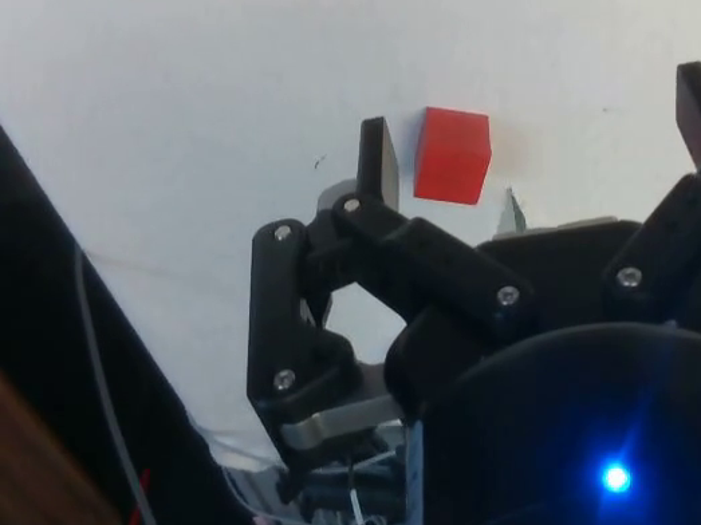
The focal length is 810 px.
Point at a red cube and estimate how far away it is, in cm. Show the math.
Location: (452, 156)
Endpoints: (444, 201), (455, 110)
Apparent size = sqrt((455 - 444)^2 + (201 - 110)^2) = 92 px
True size: about 6.8 cm
Depth = focal length * true size / apparent size = 810 * 6.8 / 92 = 59.9 cm
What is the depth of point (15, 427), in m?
0.96
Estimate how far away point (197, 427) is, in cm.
89.9
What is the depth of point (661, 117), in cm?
61.5
